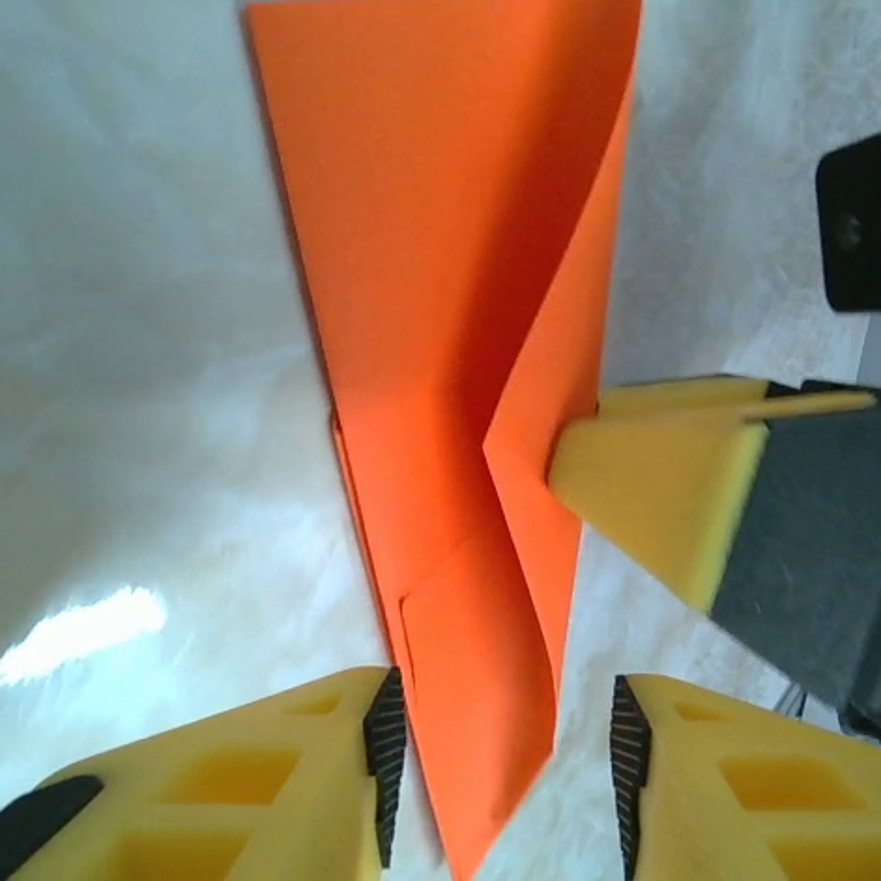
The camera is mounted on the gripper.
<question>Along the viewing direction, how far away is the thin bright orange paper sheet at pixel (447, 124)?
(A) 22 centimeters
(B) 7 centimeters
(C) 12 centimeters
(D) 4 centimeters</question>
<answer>C</answer>
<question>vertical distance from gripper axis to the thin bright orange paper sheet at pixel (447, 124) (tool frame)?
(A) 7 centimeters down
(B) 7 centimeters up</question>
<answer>B</answer>
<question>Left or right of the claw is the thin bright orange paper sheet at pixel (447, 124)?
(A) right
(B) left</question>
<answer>B</answer>
